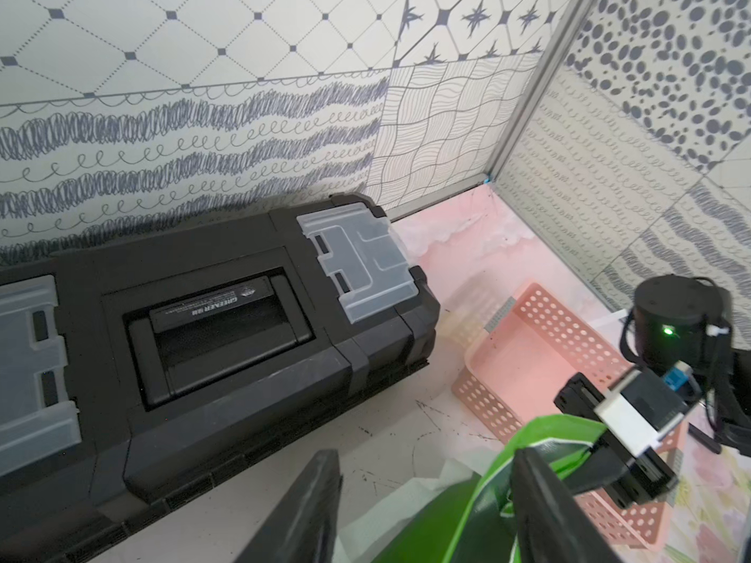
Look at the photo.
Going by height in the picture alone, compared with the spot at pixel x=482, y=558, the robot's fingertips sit higher.
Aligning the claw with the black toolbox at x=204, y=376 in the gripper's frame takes 17 cm to the left and 10 cm down.
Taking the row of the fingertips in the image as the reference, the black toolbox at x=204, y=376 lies above it.
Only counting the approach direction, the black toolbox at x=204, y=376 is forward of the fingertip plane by 14 cm.
